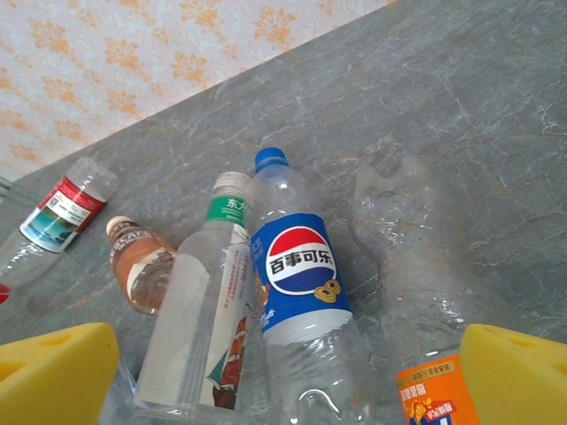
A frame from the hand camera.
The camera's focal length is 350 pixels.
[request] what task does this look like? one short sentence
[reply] It looks like picking up or sorting bottles.
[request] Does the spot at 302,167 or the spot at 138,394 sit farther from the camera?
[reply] The spot at 302,167 is more distant.
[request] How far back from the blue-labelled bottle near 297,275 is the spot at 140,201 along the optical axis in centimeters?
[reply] That's about 23.1 cm.
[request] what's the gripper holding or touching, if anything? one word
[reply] Nothing
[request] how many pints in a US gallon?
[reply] 8 pints
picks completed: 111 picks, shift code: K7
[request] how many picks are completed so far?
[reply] 111 picks
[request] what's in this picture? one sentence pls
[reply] Several mostly clear bottles with different labels lie on a grey marbled surface, with yellow gripper fingers at the bottom corners and a floral-patterned surface behind.
